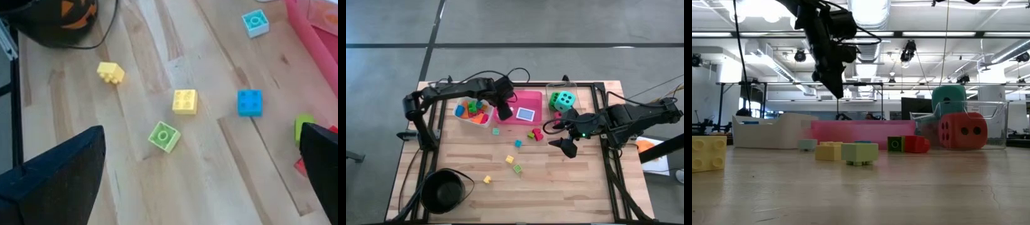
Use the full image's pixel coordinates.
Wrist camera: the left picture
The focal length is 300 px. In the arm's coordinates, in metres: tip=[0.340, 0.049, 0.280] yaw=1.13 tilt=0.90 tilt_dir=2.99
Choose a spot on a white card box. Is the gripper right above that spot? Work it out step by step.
White card box: at (335, 11)
Spot straight below the gripper: (272, 214)
Gap right in the picture ~ 0.119 m
Gap up in the picture ~ 0.244 m
Picture right, in the arm's axes = (cos(yaw), sin(yaw)) = (cos(1.13), sin(1.13)) = (0.427, 0.904)
Picture up, in the arm's axes = (-sin(yaw), cos(yaw)) = (-0.904, 0.427)
Move = gap right * picture right + gap up * picture up = 0.119 * (0.427, 0.904) + 0.244 * (-0.904, 0.427) = (-0.170, 0.212) m
Goal = tip + move = (0.340, 0.049) + (-0.170, 0.212) = (0.170, 0.261) m
Distance to move = sqrt((-0.170)**2 + 0.212**2) = 0.272 m
Lined up (within 0.02 m)? 0.272 >= 0.02, so no
